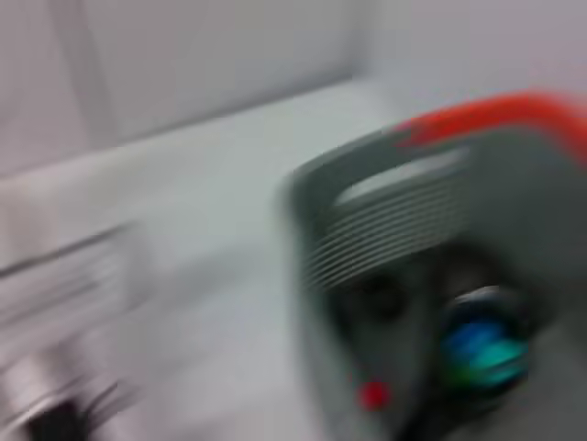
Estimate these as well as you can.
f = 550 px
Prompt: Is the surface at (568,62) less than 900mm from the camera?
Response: yep

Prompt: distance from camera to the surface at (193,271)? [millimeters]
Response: 595mm

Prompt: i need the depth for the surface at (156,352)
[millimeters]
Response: 535mm

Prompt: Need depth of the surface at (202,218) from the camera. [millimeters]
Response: 642mm

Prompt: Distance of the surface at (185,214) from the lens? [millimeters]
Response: 647mm

